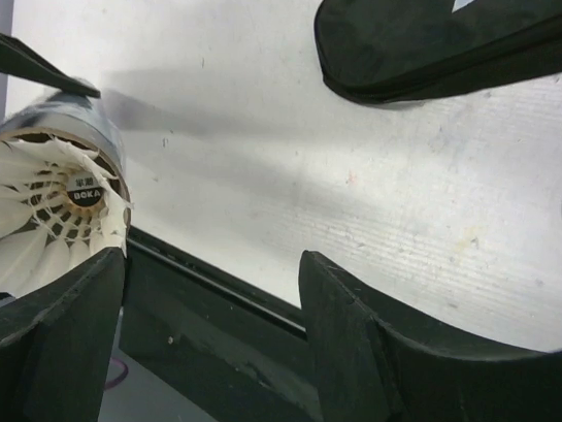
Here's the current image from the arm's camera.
[request] Camera-to-spot at pixel 448,241 range, in inches? No need to be exact. Don't use digits.
[reply] Thirteen inches
[request] If I'm looking through this camera, how far away is the white shuttlecock at 42,208, in inches? No need to be exact. Don't use digits.
[reply] Seven inches
[request] State how much farther from the camera the spot at pixel 129,247 is than the spot at pixel 288,338. [inches] No need to be exact. Don't use digits.
[reply] Four inches
[request] Would you say the spot at pixel 17,166 is behind the spot at pixel 67,343, depth-wise, from the camera's view? True or false?
[reply] True
[request] How far from the camera would you say the spot at pixel 337,260 is, in inches? No need to be exact. Don't use digits.
[reply] Fifteen inches
[request] What's the range from the camera to the spot at pixel 246,367, in inches? No need to be exact. Don't use digits.
[reply] Seventeen inches
[request] distance between the spot at pixel 288,338 and the spot at pixel 246,367, in inches? No need to be exact. Don't use digits.
[reply] Two inches
